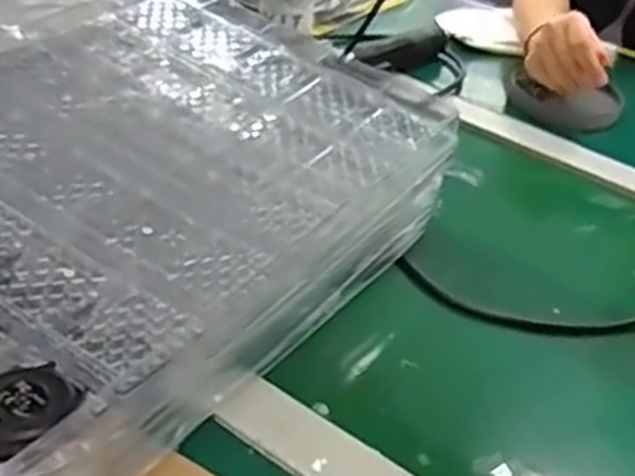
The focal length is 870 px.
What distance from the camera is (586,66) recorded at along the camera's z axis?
0.79 m

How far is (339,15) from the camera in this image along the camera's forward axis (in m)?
0.98

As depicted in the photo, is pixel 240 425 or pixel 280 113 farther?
pixel 280 113

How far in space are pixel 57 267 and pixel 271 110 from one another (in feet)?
0.70

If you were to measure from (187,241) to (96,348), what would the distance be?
0.311ft

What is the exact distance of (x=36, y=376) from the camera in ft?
1.34

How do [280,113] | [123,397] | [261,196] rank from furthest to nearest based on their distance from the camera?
[280,113] → [261,196] → [123,397]

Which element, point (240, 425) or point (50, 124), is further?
point (50, 124)

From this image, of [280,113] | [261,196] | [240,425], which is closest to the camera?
[240,425]

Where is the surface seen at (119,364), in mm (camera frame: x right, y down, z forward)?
(-96, 61, 431)

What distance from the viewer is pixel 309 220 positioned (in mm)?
547

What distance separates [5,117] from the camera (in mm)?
583

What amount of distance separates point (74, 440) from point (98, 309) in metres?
0.09

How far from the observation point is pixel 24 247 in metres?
0.49

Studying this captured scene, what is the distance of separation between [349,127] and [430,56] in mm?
337

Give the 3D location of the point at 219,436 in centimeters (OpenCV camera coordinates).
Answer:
(-5.3, 10.7, 48.2)

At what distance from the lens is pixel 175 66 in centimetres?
66.8

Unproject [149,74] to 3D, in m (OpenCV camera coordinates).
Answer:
(-0.127, -0.124, 0.655)

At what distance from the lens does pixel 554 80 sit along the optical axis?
807 mm

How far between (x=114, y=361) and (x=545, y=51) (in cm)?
54.5

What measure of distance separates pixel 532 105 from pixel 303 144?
0.36 metres

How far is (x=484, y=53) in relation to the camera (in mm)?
985
